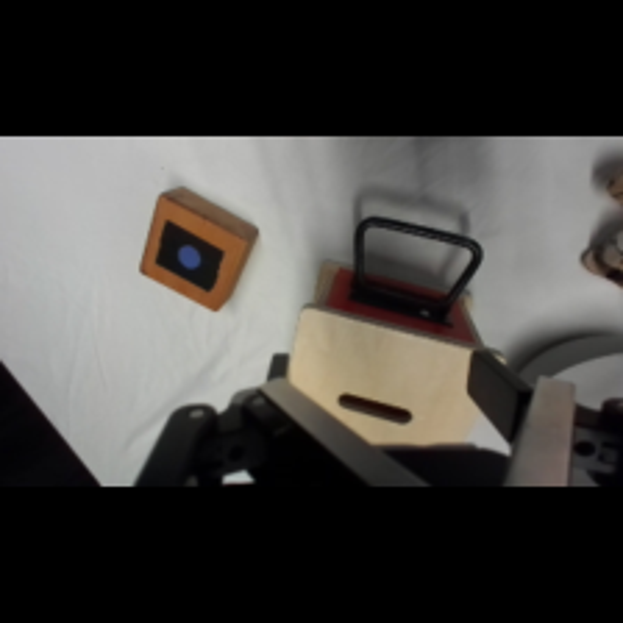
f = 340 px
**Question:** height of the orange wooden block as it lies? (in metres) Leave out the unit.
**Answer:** 0.038

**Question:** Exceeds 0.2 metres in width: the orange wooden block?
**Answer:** No.

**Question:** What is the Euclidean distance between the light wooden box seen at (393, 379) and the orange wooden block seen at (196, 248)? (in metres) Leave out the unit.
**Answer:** 0.216

